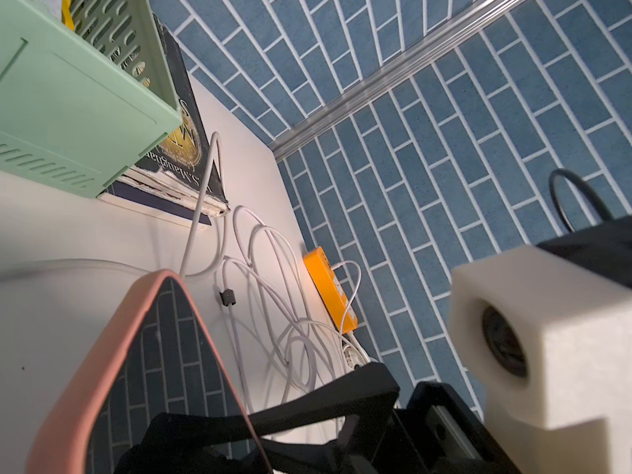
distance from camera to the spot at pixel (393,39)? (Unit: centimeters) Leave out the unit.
64

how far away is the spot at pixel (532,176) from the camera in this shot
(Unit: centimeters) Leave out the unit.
62

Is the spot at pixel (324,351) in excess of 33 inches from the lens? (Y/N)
N

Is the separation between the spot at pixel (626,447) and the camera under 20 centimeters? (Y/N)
Y

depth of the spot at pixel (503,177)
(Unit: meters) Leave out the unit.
0.63

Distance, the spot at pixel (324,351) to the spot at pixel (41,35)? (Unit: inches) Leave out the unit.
18

